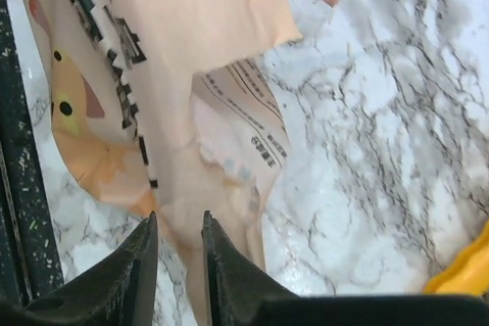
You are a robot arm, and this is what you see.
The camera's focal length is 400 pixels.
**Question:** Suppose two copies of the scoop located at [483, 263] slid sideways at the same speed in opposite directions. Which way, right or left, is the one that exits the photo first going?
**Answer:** Right

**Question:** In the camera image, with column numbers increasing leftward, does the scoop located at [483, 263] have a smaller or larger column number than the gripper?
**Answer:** Smaller

